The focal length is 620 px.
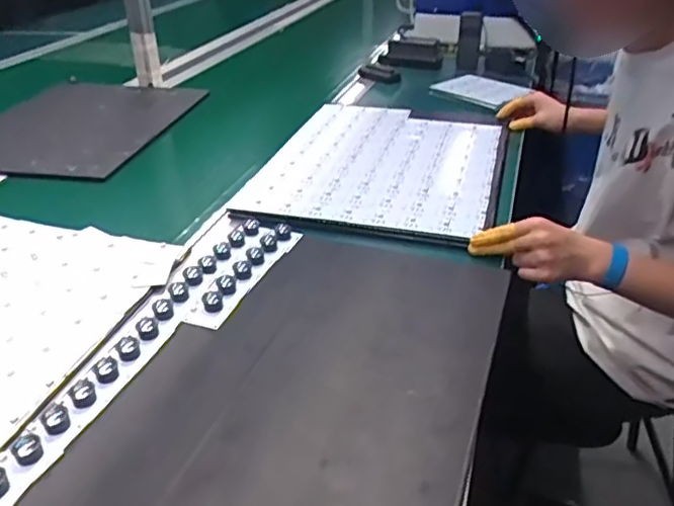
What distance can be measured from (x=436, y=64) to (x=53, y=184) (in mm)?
966

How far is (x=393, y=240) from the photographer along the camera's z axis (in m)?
0.79

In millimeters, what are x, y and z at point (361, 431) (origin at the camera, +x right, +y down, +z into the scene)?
(21, 150, 521)

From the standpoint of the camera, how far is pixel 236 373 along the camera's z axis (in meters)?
0.59

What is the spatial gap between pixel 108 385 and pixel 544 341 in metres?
0.60

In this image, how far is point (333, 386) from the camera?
0.57m

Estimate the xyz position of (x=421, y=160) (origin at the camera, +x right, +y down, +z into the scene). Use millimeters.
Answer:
(138, -152, 1018)

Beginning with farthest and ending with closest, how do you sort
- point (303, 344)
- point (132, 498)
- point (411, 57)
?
point (411, 57), point (303, 344), point (132, 498)

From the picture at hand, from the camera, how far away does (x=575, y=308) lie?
91.6 cm

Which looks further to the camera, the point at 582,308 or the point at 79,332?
the point at 582,308

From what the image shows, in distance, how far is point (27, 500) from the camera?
0.48 metres

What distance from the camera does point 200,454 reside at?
0.51 m

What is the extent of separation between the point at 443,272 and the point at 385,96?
0.81m

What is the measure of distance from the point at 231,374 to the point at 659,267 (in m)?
0.52

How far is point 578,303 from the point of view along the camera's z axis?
0.91 meters

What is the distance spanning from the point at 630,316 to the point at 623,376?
0.316 feet

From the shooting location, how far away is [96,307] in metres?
0.68

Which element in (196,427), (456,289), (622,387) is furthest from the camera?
(622,387)

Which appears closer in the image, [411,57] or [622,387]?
[622,387]

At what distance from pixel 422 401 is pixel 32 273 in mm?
497

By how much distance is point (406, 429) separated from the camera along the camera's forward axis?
20.67 inches

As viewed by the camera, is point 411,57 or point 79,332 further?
point 411,57

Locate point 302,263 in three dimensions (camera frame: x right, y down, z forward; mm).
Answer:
(-43, 13, 760)
